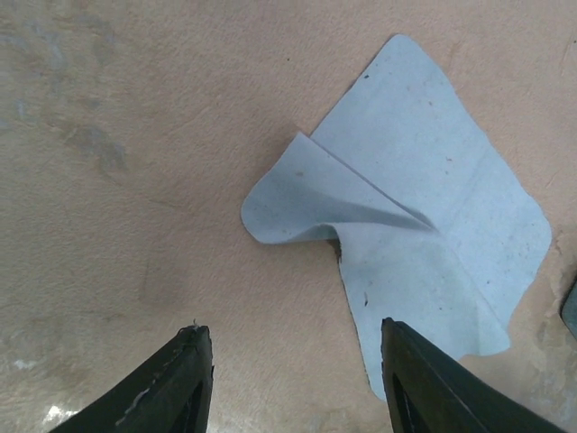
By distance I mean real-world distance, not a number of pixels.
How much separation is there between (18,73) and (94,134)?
0.02m

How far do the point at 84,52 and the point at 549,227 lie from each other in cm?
21.4

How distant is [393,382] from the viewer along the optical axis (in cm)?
8.7

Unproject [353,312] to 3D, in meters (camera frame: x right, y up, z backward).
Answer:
(0.025, -0.036, -0.135)

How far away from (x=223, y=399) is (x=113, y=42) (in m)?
0.12

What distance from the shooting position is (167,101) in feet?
0.35

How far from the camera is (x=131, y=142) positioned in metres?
0.10

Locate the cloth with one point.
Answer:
(424,207)

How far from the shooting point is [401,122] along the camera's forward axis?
13.9cm

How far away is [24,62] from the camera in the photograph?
9.2cm

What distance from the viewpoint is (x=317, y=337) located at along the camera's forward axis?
0.427 ft

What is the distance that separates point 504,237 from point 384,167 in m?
0.08

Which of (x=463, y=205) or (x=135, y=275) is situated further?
(x=463, y=205)

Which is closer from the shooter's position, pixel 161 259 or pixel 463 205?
pixel 161 259

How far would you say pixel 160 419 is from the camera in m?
0.07

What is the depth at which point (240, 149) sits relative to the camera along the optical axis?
11.5 centimetres

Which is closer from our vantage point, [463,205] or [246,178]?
[246,178]

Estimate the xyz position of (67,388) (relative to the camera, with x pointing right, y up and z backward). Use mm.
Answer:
(-64, -49, -99)
